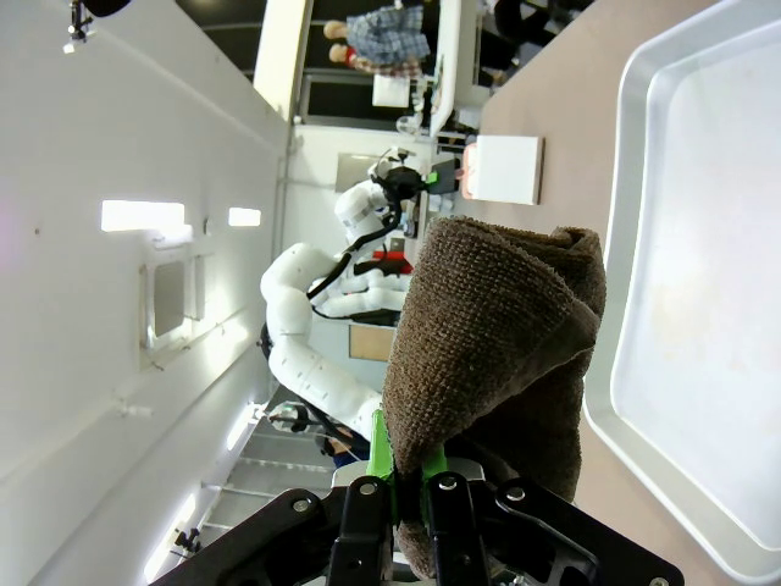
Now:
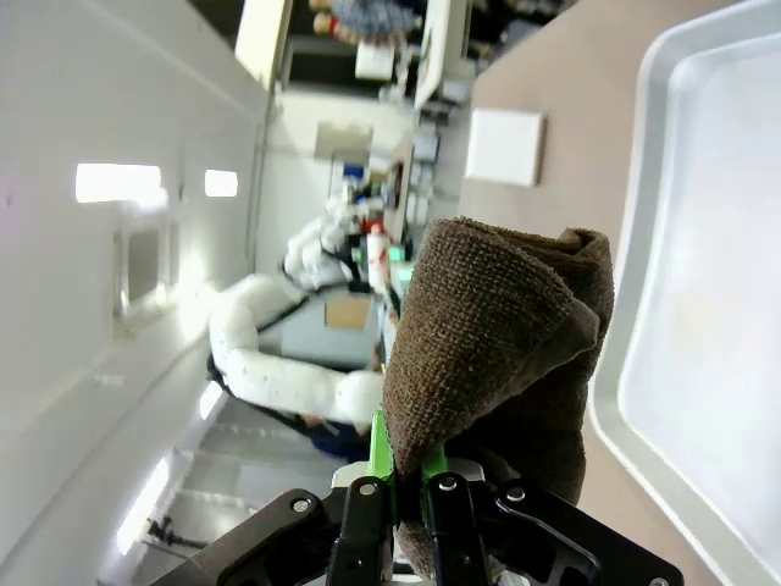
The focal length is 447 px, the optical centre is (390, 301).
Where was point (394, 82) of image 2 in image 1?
[411, 111]
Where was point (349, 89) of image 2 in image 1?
[367, 120]
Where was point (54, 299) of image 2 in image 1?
[81, 329]
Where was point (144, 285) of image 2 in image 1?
[170, 318]
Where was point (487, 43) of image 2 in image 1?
[500, 68]
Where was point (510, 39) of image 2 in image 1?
[521, 63]
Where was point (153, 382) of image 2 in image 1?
[180, 412]
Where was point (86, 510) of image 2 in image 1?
[113, 536]
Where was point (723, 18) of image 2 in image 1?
[684, 31]
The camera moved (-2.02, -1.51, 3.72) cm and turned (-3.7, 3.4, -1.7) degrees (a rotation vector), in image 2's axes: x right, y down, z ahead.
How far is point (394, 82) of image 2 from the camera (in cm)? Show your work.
Match in image 1: (411, 111)
Lens distortion: too large to triangulate
Estimated depth ≈ 533.7 cm
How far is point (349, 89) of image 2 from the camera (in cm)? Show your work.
Match in image 1: (367, 120)
Lens distortion: too large to triangulate
Estimated depth ≈ 581.4 cm
